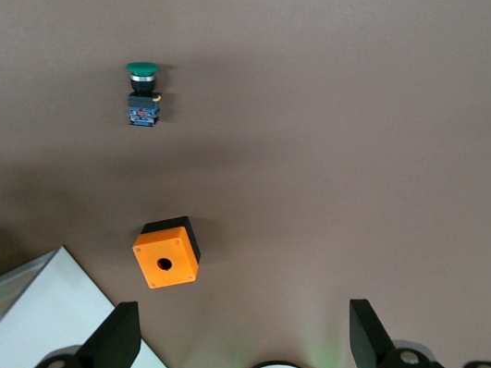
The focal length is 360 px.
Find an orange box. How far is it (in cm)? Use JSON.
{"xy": [166, 251], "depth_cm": 51.0}
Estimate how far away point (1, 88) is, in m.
0.473
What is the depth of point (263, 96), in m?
0.487
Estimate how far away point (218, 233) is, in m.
0.573
